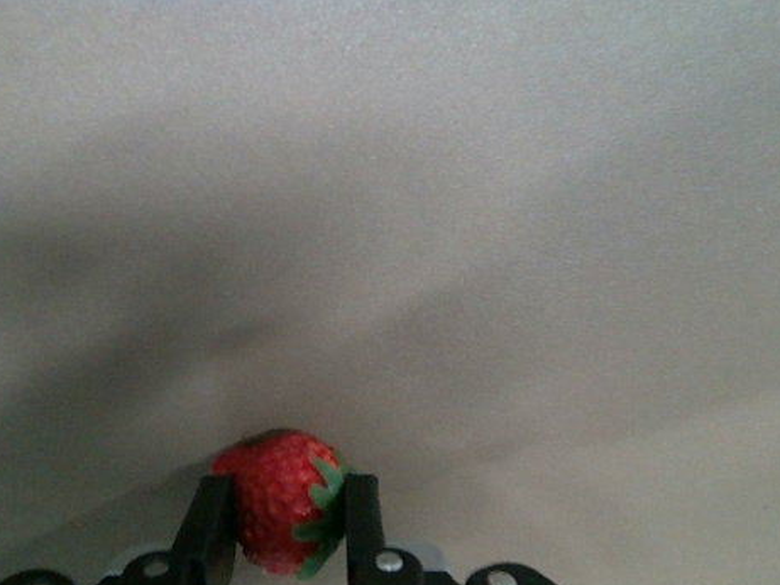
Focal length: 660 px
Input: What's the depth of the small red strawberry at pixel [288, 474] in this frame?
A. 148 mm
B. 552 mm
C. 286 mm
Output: A
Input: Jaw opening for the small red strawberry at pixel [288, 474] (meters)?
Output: 0.025 m
